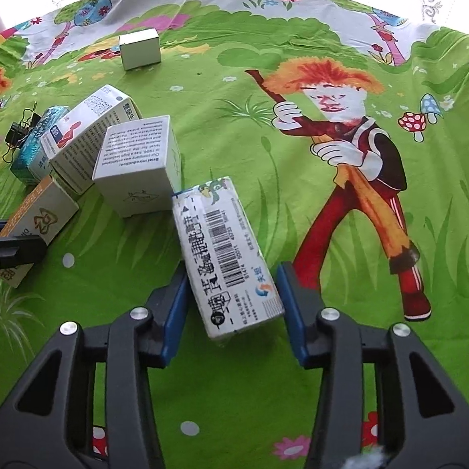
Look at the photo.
**Which way across the photo must the white barcoded carton at [231, 279] be dragged so that it reaches the white cube at [139, 46]? Answer right or left.
Options: left | right**
left

**For grasp planning: is the width of the white barcoded carton at [231, 279] more than 8 centimetres?
Options: No | Yes**
No

**The green cartoon cloth at [380, 155] doesn't move. Which way, right or left, does the white cube at [139, 46] need to travel in the image to reach it?
Options: left | right**
right

**The green cartoon cloth at [380, 155] is fixed. To meet it, should the white barcoded carton at [231, 279] go farther from the camera or closer to the camera? Reply with one of those two words.
Options: closer | farther**
farther

